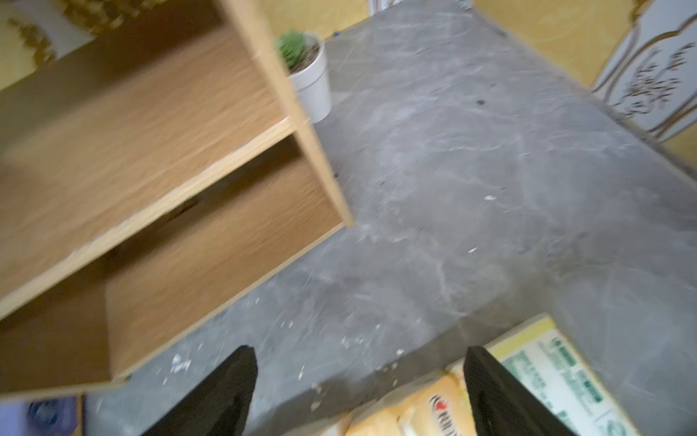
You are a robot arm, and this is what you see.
the small potted plant @ x=306, y=72 distance from fingertips - 33.2cm.
